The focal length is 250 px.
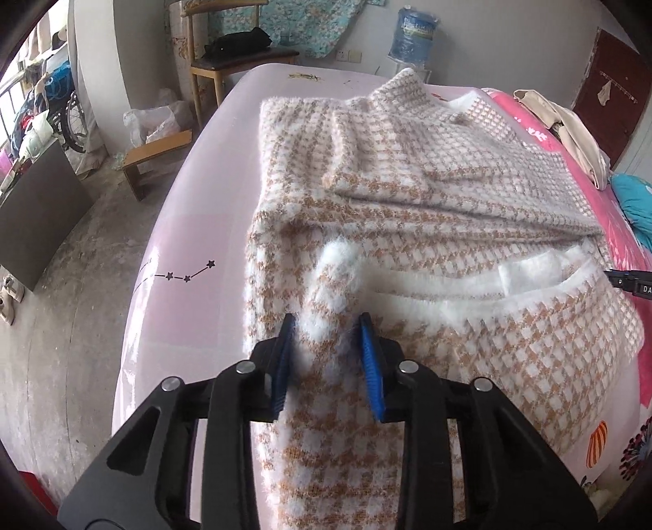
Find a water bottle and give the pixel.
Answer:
(412,36)

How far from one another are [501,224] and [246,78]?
1.536ft

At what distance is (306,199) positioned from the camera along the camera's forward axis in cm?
14.3

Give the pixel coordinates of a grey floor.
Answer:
[61, 306]

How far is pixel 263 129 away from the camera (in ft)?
0.65

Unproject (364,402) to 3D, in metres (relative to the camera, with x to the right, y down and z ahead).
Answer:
(0.017, 0.067, 0.103)

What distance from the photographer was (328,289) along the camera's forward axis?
0.12 m

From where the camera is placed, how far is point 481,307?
132 mm

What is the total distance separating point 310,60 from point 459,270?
1672mm

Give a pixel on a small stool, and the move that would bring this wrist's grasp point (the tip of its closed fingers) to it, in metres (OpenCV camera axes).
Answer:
[157, 146], offset (-0.624, -0.450, 0.563)

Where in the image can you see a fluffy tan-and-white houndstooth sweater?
[407,171]

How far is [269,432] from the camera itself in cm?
8.9

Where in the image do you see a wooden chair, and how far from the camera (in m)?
[228,61], 0.676 m

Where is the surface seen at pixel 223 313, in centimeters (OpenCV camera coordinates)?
(-6.0, 3.0, 13.2)

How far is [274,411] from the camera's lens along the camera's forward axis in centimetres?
6.7

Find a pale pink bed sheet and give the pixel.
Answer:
[195,228]

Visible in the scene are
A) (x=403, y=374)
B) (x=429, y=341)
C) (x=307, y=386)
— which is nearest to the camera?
(x=403, y=374)

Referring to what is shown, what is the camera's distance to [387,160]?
0.18 metres

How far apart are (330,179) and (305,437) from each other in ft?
0.47

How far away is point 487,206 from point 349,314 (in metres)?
0.14

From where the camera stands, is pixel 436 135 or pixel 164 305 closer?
pixel 164 305

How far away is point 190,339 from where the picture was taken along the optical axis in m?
0.12
